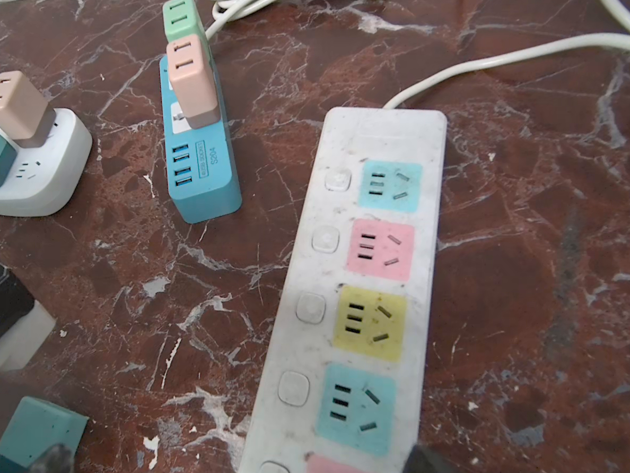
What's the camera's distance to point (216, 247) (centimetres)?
around 26.2 cm
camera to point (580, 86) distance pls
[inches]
around 12.2 in
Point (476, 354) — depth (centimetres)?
around 22.4 cm
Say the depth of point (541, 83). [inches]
around 12.3 in
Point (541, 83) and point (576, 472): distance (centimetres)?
around 24.1 cm
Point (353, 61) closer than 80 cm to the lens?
yes
